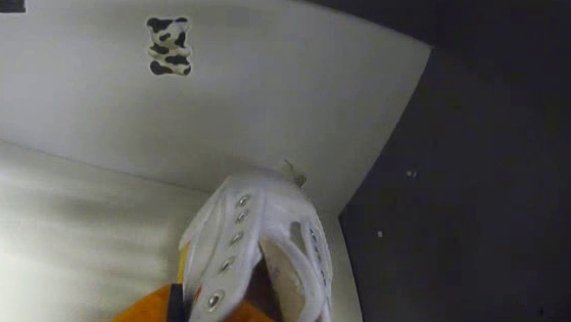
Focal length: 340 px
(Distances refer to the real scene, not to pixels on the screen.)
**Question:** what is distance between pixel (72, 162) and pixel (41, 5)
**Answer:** About 171 mm.

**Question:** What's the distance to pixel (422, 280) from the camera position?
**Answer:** About 192 mm.

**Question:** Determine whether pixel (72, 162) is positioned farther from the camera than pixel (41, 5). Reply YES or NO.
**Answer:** YES.

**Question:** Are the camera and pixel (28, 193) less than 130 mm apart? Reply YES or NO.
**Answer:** NO.

